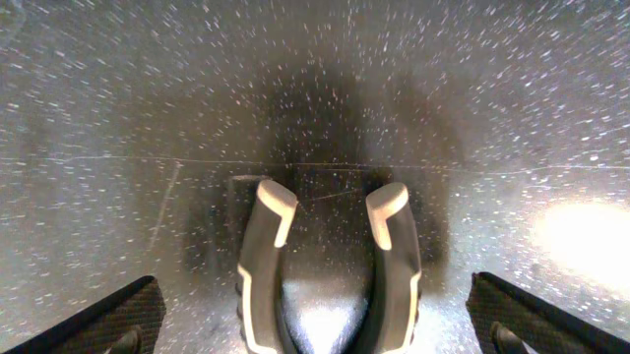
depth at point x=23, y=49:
4 in.
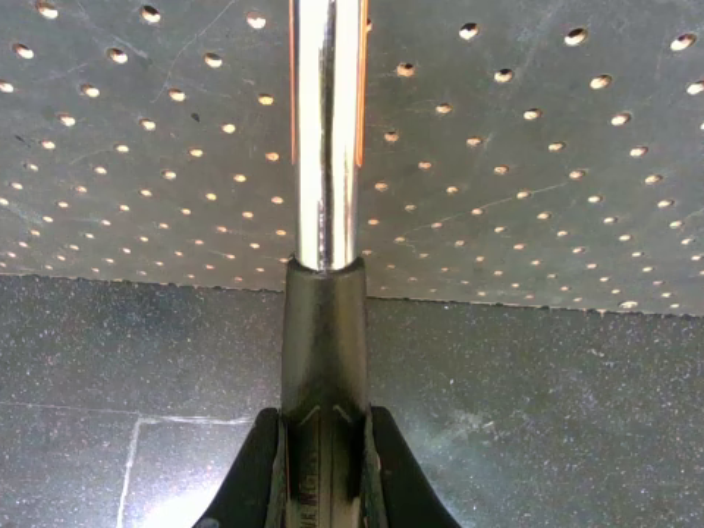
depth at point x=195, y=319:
10 in.
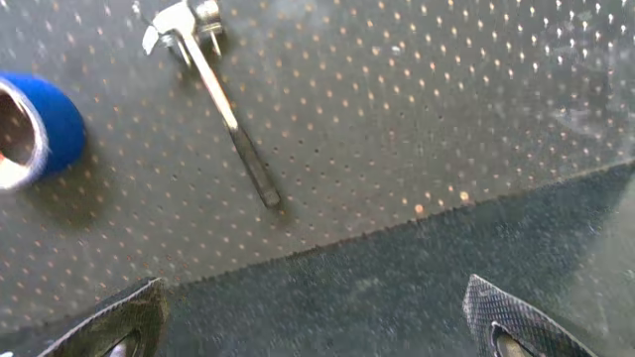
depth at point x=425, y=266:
12 in.
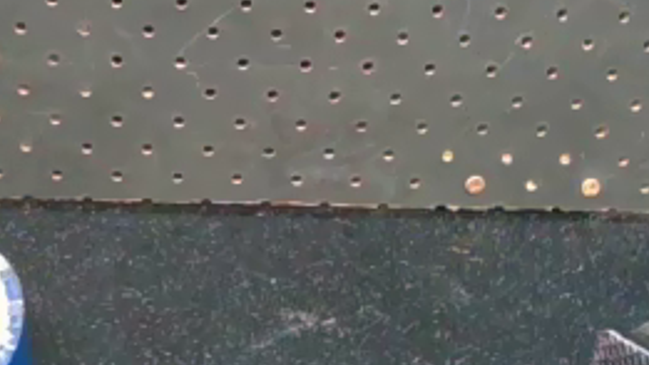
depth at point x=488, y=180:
14 in.
